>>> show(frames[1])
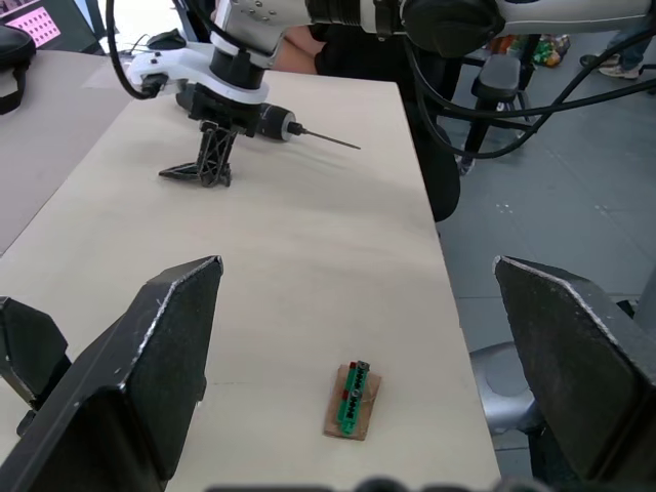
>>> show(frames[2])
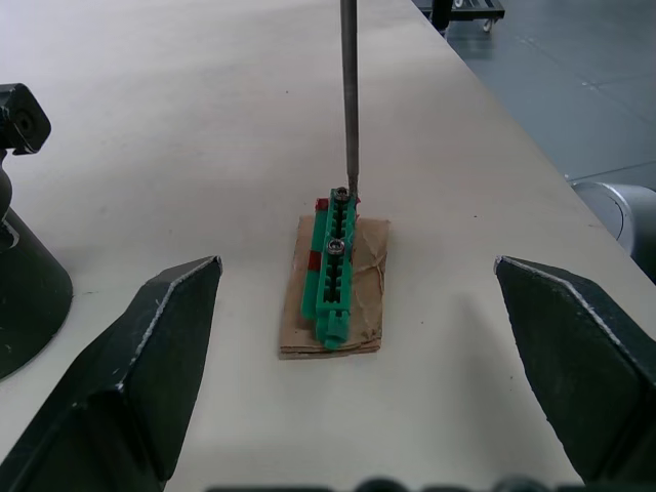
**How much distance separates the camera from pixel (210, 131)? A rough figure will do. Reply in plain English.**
182 mm from the camera.

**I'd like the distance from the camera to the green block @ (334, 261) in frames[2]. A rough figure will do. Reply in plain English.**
About 112 mm.

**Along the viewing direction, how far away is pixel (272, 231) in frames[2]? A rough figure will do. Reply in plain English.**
Close to 138 mm.

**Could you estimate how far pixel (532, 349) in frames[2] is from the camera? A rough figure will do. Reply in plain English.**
About 84 mm.

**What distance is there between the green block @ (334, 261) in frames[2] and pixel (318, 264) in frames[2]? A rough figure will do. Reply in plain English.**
The distance is about 8 mm.

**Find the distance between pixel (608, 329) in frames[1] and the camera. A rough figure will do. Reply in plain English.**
I'd estimate 64 mm.

